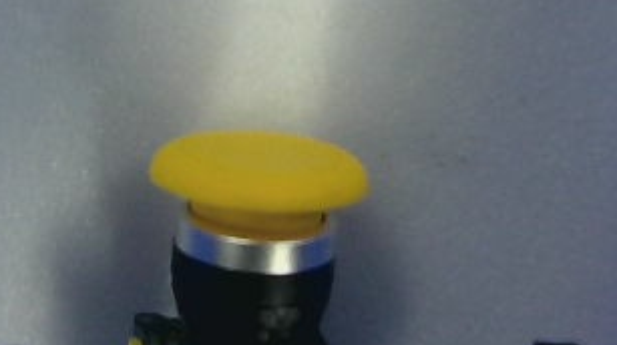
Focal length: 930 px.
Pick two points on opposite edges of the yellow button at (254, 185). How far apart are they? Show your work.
Actual span: about 4.2 cm
Edges: (157, 185), (366, 185)
Span in pixels = 366 - 157 = 209 px
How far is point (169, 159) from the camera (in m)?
0.18
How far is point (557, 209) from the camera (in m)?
0.20
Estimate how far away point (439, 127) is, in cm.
19.9
